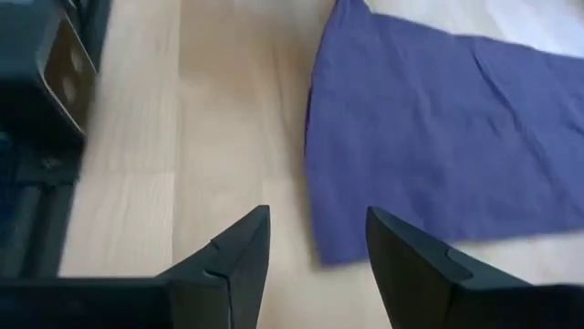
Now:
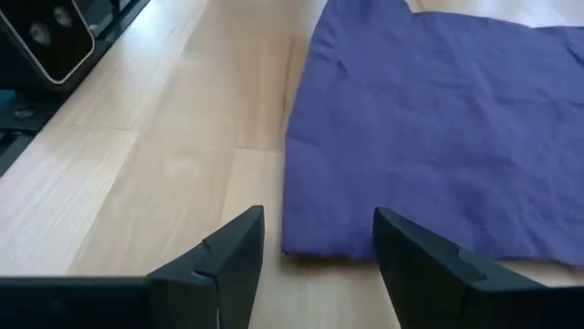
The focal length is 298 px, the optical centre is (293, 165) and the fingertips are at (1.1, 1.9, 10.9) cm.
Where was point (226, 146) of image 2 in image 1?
[253, 178]
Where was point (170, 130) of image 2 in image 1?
[200, 167]
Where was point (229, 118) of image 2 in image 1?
[246, 149]
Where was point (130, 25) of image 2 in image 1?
[106, 38]
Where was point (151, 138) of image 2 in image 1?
[188, 177]
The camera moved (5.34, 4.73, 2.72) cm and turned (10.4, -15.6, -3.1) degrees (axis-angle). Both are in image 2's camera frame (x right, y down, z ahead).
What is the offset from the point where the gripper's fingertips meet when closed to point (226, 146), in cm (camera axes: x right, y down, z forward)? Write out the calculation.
Match in image 1: (253, 178)
Lens distortion: small
Corrected for the turn = (253, 178) rotated by (-10.4, 15.6, 3.1) degrees = (333, 234)
Disparity in x = 333 − 226 = 107 px
Pixels from centre = 333 − 293 = 40 px
Depth = (focal length × move right − pixels from centre × move ahead) ÷ disparity = (298 × 5.34 − 40 × 2.72) ÷ 107 = (1591.32 − 108.8) ÷ 107 = 1482.52 ÷ 107 = 13.9 cm
Right of the camera = (x − centre x) × depth ÷ focal length = (226 − 293) × 13.9 ÷ 298 = -3.1 cm
Down from the camera = (y − centre y) × depth ÷ focal length = (146 − 165) × 13.9 ÷ 298 = -0.9 cm
From the fingertips = (right, down, depth) − fingertips = (-3.1, -0.9, 13.9) − (1.1, 1.9, 10.9) = (-4.2, -2.8, 3.0) cm
If I closed now, would that point be between the fingertips? no
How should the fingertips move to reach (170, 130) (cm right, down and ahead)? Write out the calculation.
Match in image 1: (200, 167)
Lens distortion: small
Corrected for the turn = (200, 167) rotated by (-10.4, 15.6, 3.1) degrees = (282, 218)
Disparity in x = 282 − 170 = 112 px
Pixels from centre = 282 − 293 = -11 px
Depth = (focal length × move right − pixels from centre × move ahead) ÷ disparity = (298 × 5.34 − (-11) × 2.72) ÷ 112 = (1591.32 − (-29.92)) ÷ 112 = 1621.24 ÷ 112 = 14.5 cm
Right of the camera = (x − centre x) × depth ÷ focal length = (170 − 293) × 14.5 ÷ 298 = -6.0 cm
Down from the camera = (y − centre y) × depth ÷ focal length = (130 − 165) × 14.5 ÷ 298 = -1.7 cm
From the fingertips = (right, down, depth) − fingertips = (-6.0, -1.7, 14.5) − (1.1, 1.9, 10.9) = (-7.1, -3.6, 3.6) cm
If I closed now, would that point be between the fingertips? no
